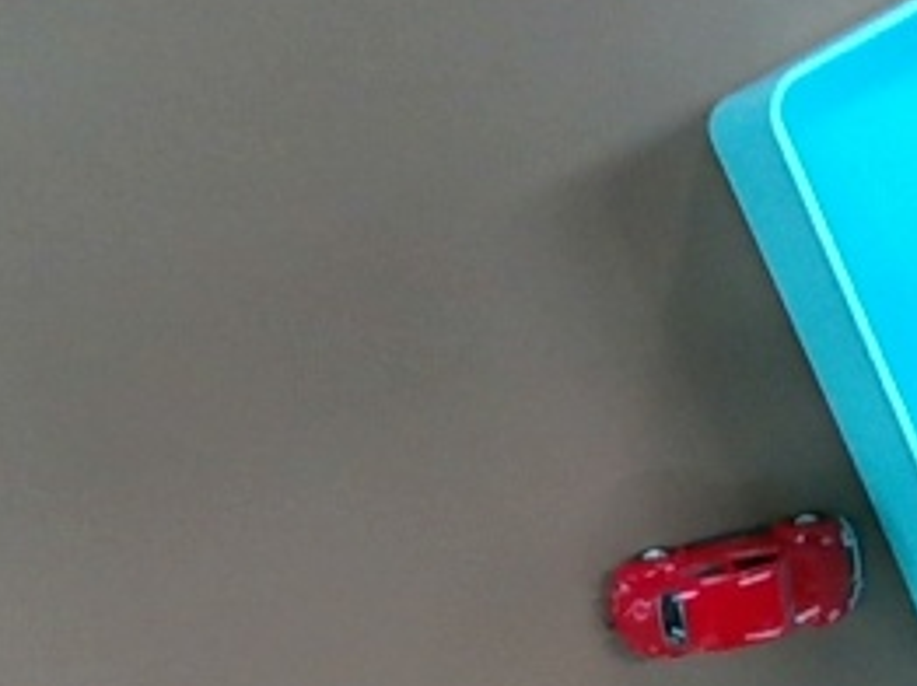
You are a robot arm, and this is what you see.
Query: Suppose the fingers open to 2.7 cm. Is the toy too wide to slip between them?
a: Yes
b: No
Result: a: Yes
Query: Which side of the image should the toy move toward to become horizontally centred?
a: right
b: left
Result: b: left
